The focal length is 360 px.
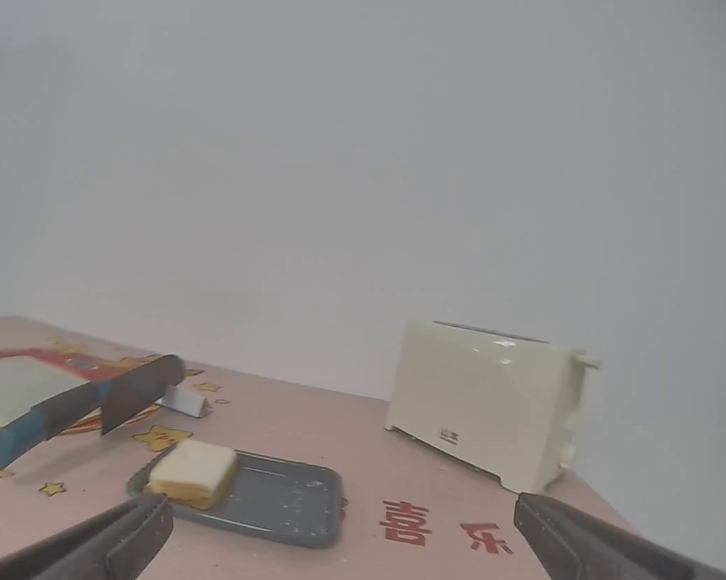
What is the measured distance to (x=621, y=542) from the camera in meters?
0.059

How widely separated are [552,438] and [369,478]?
0.192 meters

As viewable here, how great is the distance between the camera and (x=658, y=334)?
0.597 meters

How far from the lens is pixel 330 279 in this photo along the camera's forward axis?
0.645 meters

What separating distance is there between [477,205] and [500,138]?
5.60 inches

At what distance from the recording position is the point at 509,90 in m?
0.632

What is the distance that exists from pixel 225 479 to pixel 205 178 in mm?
593

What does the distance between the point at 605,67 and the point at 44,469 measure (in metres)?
1.058

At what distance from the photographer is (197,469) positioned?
0.773 feet

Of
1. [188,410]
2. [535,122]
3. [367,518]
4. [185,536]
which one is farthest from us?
[535,122]

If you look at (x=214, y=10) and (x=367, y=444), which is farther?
(x=214, y=10)

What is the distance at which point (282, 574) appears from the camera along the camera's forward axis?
17.8 centimetres

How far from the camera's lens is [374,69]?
2.137 feet

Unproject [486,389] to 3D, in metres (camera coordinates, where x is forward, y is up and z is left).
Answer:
(0.379, -0.109, -0.138)

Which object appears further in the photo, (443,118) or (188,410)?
(443,118)

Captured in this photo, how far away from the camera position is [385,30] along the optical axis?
64.8 centimetres

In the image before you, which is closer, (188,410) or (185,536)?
(185,536)

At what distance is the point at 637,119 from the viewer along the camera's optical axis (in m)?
0.611

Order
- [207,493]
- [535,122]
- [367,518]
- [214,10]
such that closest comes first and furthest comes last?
[207,493] < [367,518] < [535,122] < [214,10]

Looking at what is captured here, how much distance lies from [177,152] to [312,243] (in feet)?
1.146

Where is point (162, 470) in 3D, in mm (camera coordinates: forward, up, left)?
(220, -129, 145)

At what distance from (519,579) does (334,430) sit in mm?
284

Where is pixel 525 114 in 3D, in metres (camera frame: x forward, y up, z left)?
(0.629, 0.338, -0.309)
